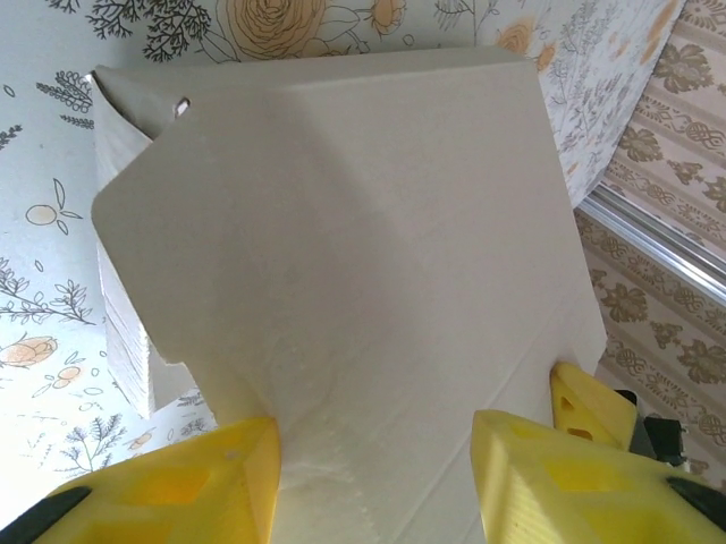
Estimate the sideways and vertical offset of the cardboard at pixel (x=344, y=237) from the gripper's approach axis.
7 mm left and 36 mm up
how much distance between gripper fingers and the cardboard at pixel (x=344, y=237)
43 mm
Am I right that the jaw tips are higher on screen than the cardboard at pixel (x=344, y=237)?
no
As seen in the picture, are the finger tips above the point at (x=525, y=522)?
yes
